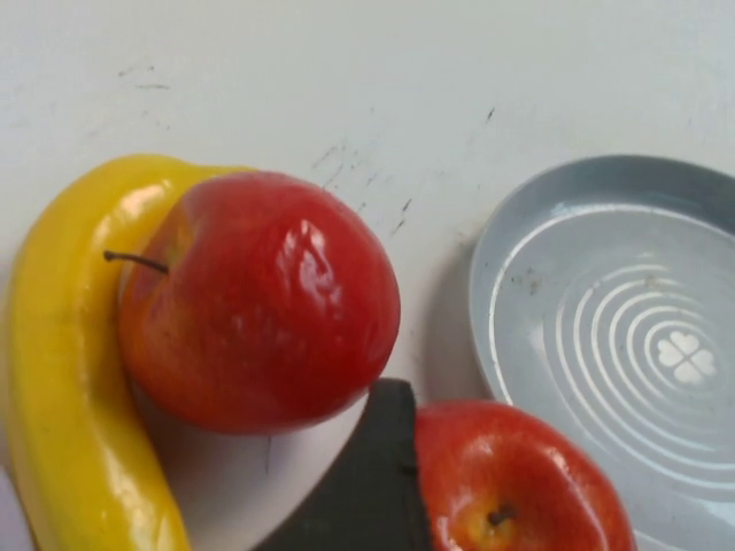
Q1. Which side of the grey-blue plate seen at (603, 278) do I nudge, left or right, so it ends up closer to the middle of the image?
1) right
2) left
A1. 1) right

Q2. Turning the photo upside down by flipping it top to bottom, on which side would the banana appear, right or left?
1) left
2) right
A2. 1) left

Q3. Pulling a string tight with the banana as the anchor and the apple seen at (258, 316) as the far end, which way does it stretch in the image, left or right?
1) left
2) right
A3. 2) right

